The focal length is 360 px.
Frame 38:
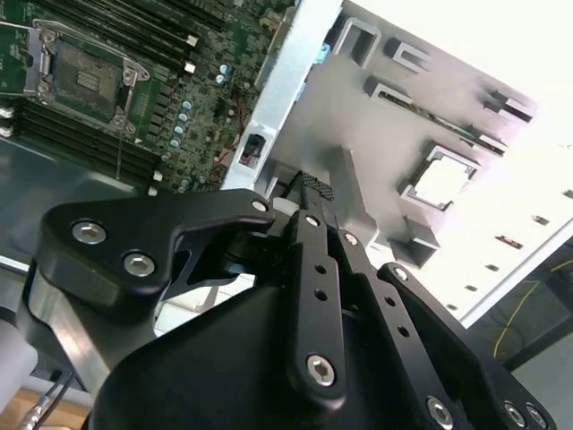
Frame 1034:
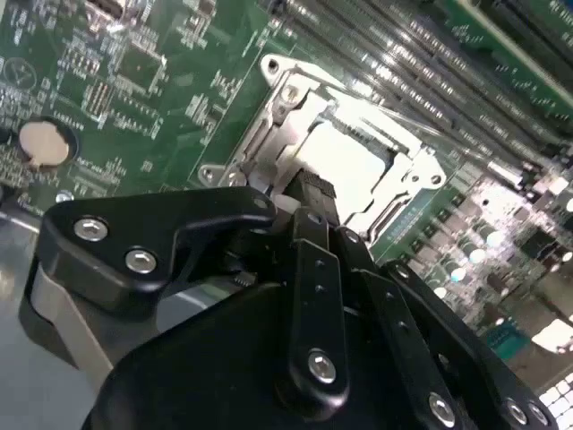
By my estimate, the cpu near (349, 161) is one hundred fifty-eight millimetres from the camera.
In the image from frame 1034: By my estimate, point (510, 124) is one hundred fifty-seven millimetres from the camera.
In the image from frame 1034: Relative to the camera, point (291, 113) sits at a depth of one hundred forty-eight millimetres.
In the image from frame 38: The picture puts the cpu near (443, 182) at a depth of three hundred sixty-three millimetres.
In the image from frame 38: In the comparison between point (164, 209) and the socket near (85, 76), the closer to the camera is point (164, 209).
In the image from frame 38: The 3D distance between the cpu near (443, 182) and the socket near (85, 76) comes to three hundred sixty-one millimetres.
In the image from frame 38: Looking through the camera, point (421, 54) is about two hundred ninety-five millimetres away.
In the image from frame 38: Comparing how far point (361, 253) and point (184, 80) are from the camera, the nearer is point (361, 253).
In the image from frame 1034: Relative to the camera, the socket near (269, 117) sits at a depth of one hundred fifty millimetres.
